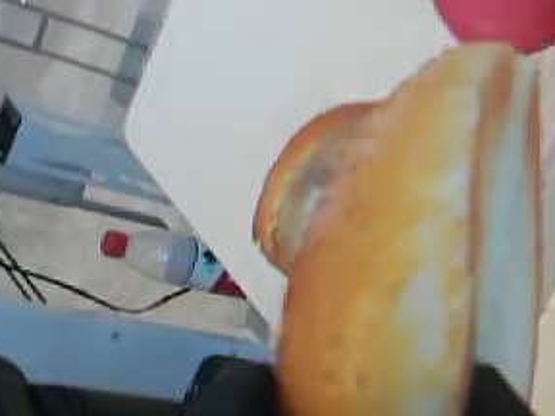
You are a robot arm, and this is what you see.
Has the point at (x=97, y=347) got more than 200 cm of space between it and the camera? (yes/no)
no
Depth reading at the point at (x=110, y=245) in cm? Digits only.
112.0
I want the one farther from the camera, the point at (x=22, y=151) or the point at (x=290, y=120).
point at (x=22, y=151)
Of the two, the point at (x=438, y=112) and the point at (x=137, y=20), which one is farther back?
point at (x=137, y=20)
